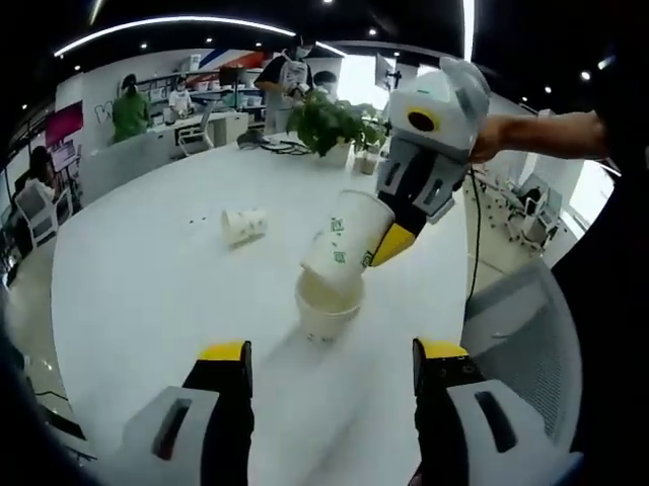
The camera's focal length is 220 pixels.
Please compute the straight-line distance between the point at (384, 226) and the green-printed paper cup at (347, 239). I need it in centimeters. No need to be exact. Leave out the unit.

4

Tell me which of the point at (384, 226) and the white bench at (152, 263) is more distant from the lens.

white bench at (152, 263)

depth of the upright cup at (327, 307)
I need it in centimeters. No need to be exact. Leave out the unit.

21

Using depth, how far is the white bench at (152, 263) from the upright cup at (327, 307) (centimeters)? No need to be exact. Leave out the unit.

37

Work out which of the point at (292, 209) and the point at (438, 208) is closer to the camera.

point at (438, 208)

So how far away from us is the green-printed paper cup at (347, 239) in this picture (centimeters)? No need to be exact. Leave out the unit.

18

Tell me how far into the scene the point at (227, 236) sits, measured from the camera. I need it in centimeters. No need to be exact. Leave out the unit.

39

